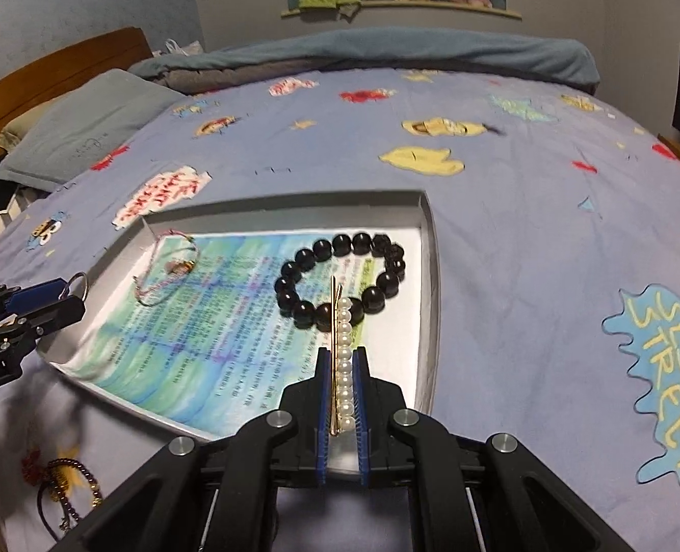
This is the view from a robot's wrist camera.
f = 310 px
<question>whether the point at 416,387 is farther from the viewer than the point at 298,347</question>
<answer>no</answer>
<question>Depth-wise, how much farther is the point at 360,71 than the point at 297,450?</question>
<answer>roughly 80.2 centimeters</answer>
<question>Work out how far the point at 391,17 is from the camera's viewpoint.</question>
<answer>roughly 152.2 centimeters</answer>
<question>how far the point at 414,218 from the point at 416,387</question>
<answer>roughly 13.0 centimeters</answer>
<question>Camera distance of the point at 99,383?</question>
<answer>roughly 17.3 centimeters</answer>
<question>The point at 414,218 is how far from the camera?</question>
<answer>roughly 22.9 centimeters</answer>
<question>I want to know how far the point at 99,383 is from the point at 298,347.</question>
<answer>roughly 16.0 centimeters</answer>
